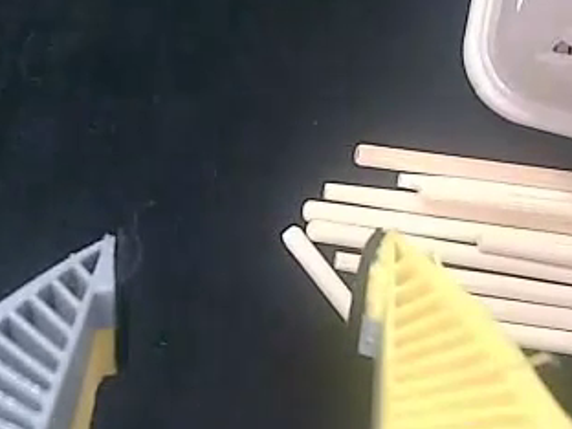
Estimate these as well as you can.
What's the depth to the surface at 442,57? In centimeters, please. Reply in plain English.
The photo places the surface at 442,57 at a depth of 22.9 cm.

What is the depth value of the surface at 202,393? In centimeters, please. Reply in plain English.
The surface at 202,393 lies at roughly 20.4 cm from the camera.

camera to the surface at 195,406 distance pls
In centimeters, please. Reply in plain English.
The distance between the lens and the surface at 195,406 is 20.3 cm.

